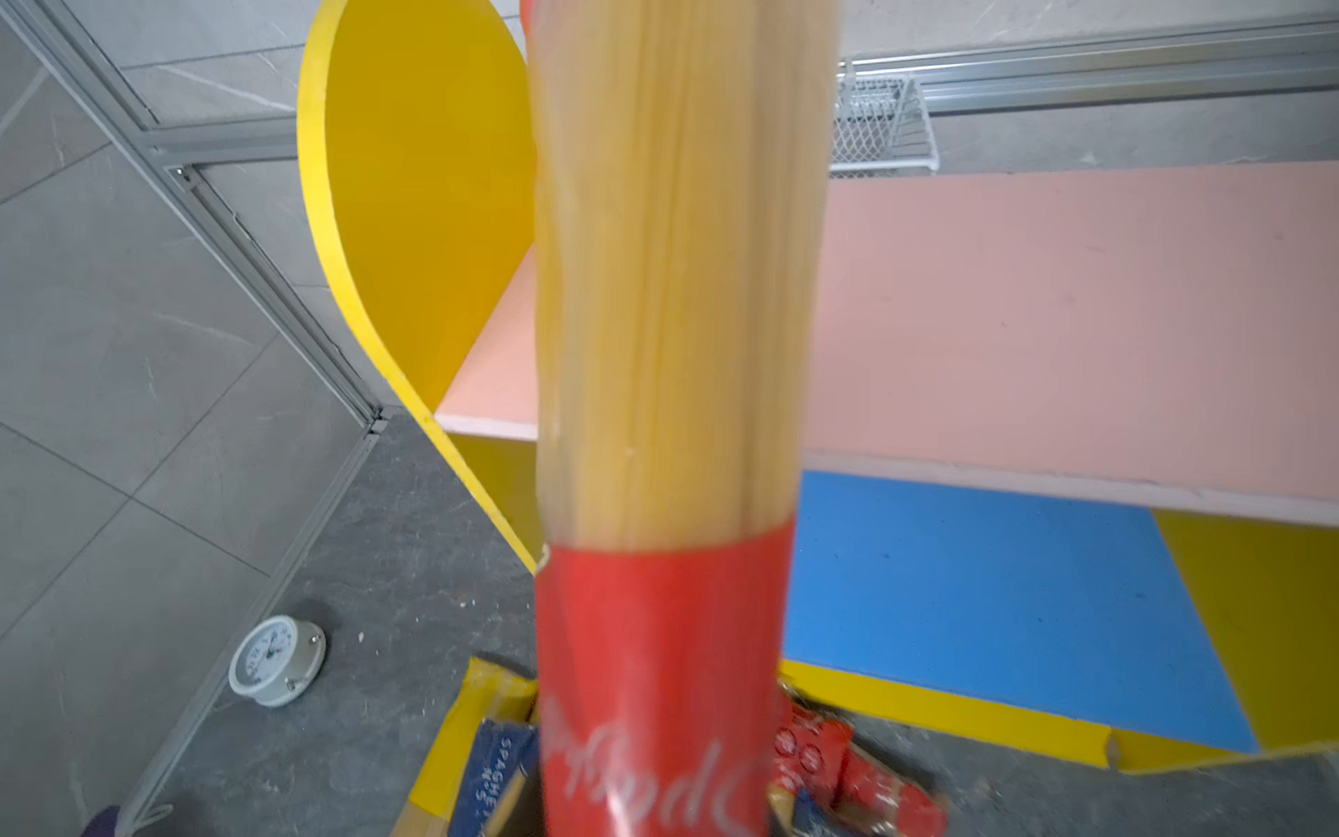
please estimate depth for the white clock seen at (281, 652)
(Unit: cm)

54.8cm

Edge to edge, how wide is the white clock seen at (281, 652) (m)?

0.097m

